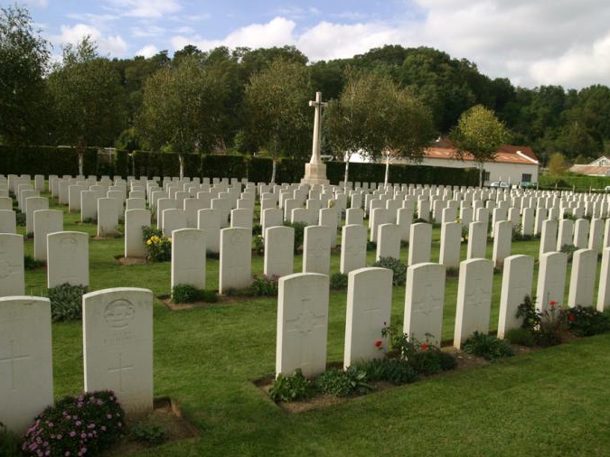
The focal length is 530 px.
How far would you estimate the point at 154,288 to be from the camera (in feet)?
30.8

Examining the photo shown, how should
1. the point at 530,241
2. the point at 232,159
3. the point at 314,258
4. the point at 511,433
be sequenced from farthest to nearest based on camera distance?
the point at 232,159 > the point at 530,241 > the point at 314,258 > the point at 511,433

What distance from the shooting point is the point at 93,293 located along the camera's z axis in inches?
183

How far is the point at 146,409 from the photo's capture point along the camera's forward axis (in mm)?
4993

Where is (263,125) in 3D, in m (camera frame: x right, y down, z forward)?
(-2.67, -6.63, 34.42)

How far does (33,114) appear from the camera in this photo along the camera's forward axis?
73.2 ft

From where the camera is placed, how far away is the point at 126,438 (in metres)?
4.57

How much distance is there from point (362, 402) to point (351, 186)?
2387cm

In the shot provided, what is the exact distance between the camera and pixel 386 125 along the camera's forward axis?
35.2m

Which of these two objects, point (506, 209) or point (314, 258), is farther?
point (506, 209)

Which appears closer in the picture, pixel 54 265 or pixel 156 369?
pixel 156 369

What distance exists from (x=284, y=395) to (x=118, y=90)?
28.8 m

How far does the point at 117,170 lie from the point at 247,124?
9410 millimetres

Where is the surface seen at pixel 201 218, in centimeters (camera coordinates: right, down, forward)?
(-228, -23, 1175)

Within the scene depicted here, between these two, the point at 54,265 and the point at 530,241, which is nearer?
the point at 54,265

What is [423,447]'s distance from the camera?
4.51 metres

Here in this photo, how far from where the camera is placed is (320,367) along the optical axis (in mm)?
5885

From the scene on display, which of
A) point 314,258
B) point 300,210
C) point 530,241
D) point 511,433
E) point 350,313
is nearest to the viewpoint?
point 511,433

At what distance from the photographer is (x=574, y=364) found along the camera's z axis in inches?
255

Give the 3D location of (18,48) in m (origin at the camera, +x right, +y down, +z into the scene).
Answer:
(-11.73, -7.39, 22.25)

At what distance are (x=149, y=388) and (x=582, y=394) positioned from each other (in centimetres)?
450

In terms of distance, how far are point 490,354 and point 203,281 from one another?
186 inches

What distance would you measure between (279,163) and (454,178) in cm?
1828
